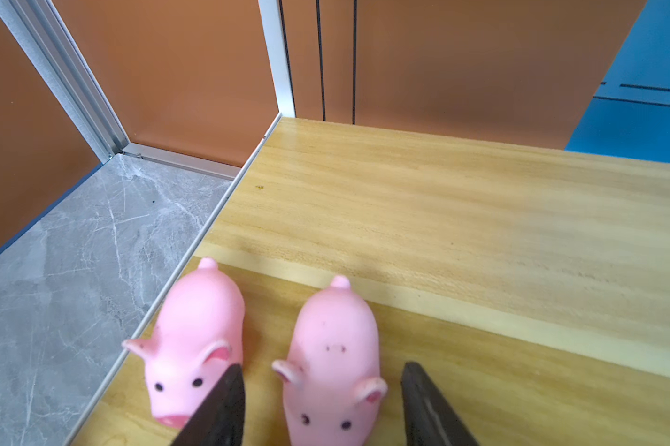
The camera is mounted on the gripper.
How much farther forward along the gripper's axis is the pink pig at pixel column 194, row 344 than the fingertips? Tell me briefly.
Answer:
Something like 0.008 metres.
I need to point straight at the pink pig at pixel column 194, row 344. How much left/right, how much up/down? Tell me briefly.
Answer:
That's 0.039 metres left and 0.004 metres up.
